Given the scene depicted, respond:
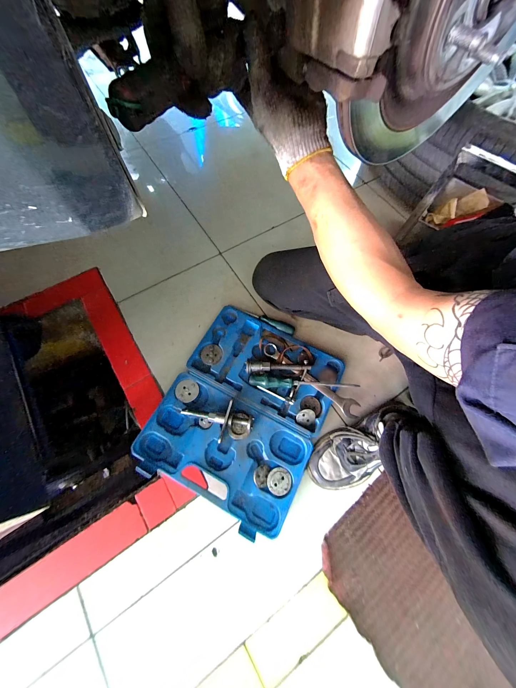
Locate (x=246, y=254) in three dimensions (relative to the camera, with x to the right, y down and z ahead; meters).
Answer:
(-0.033, -0.266, 0.656)

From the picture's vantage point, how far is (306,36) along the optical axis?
0.192 metres

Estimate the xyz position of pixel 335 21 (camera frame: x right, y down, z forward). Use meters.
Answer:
(0.061, -0.253, 0.173)

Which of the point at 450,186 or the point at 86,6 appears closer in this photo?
the point at 86,6

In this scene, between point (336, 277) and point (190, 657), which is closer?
point (336, 277)

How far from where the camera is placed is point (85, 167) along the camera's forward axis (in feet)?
0.401

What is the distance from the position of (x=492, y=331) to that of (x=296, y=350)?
41.7cm

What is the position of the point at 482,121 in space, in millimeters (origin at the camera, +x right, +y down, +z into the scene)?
(559, -554, 550)

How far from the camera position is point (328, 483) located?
43.6cm

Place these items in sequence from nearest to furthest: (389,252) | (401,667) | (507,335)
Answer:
(507,335) → (389,252) → (401,667)

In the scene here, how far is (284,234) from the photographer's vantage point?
2.244 ft

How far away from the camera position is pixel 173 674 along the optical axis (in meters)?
0.419

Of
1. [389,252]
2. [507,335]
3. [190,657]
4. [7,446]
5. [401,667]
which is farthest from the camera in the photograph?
[7,446]

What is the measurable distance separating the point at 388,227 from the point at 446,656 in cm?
98.8

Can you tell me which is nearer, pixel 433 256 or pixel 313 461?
pixel 433 256

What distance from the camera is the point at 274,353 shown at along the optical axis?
53.3 centimetres

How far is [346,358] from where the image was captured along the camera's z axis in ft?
1.849

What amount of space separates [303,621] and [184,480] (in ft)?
1.287

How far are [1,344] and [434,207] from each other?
3.878 feet

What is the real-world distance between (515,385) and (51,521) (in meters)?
1.019

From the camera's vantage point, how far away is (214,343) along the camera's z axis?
550 mm

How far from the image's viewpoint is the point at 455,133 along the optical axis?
22.49 inches

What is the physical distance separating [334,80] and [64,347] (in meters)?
0.889
